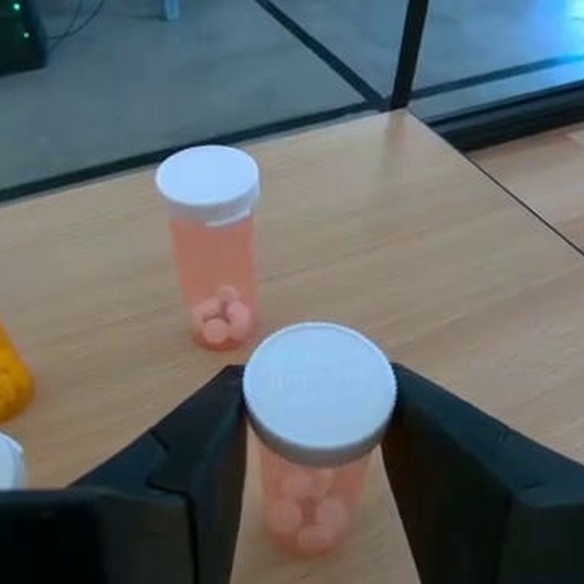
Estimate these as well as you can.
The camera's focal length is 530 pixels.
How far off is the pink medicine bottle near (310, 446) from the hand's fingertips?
About 2.5 centimetres.

